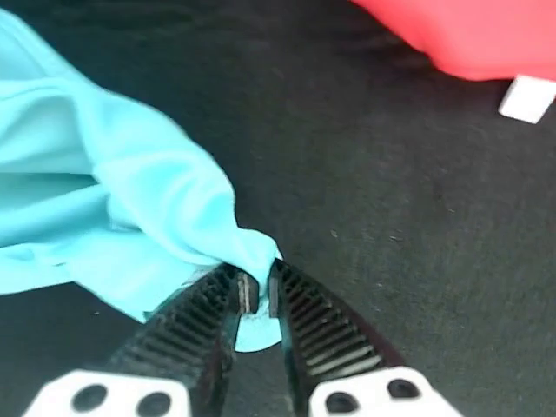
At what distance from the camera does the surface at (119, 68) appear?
The camera is 15.9 centimeters from the surface at (119, 68).
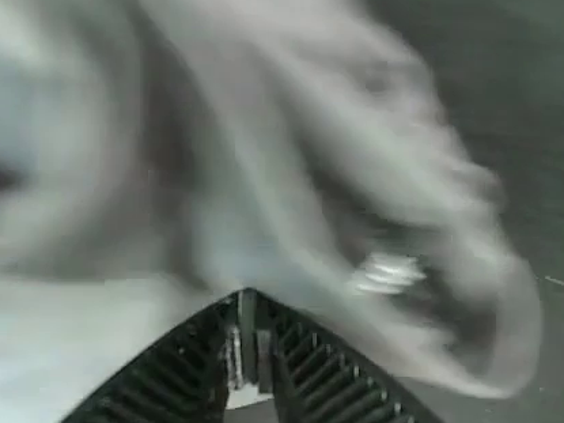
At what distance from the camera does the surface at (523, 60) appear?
The camera is 12.3 centimeters from the surface at (523, 60).
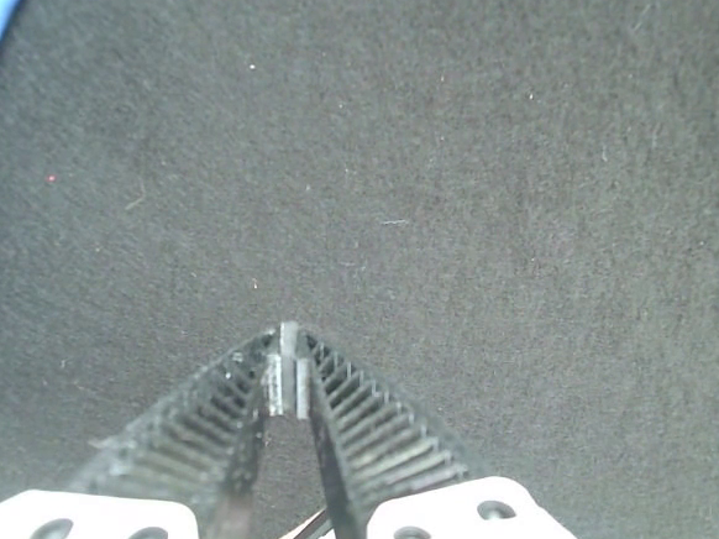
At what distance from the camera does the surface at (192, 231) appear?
The camera is 19.5 centimeters from the surface at (192, 231).
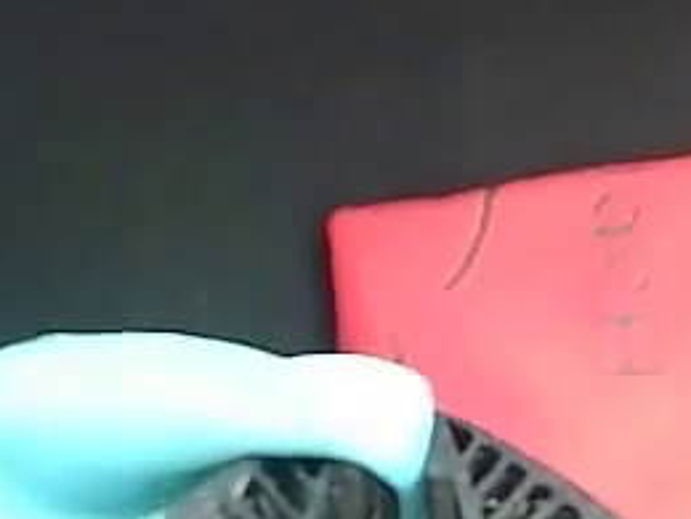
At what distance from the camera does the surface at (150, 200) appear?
The camera is 33.4 centimeters from the surface at (150, 200).
